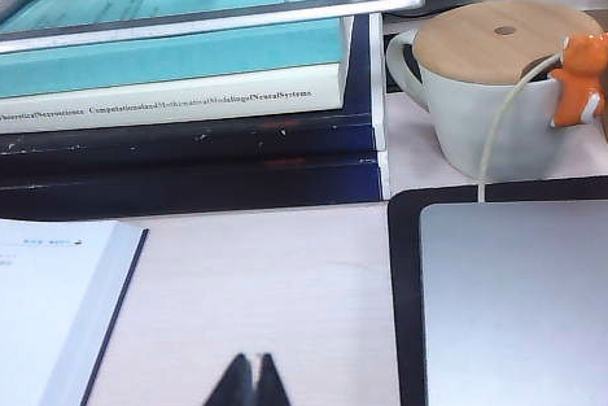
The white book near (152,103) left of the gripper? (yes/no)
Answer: yes
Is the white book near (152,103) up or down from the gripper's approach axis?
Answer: down
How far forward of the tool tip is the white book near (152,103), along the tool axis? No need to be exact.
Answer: approx. 26 cm
